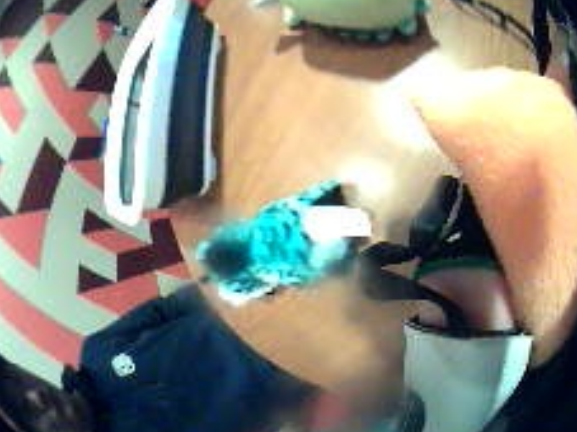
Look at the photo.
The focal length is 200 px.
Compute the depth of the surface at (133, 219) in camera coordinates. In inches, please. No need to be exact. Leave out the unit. 7
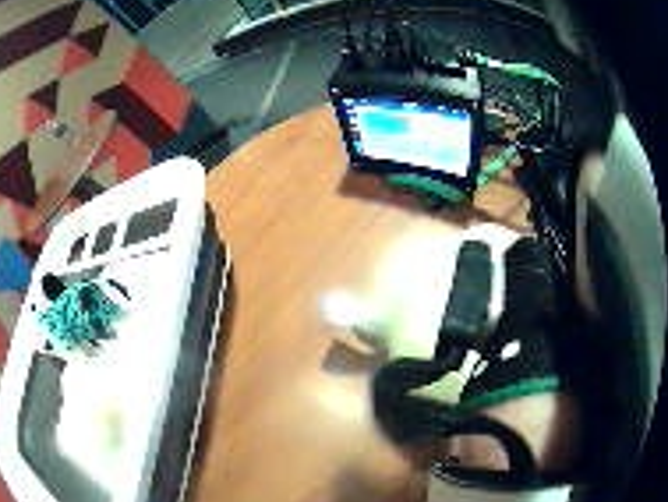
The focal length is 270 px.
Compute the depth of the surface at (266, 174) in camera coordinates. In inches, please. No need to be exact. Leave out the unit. 14
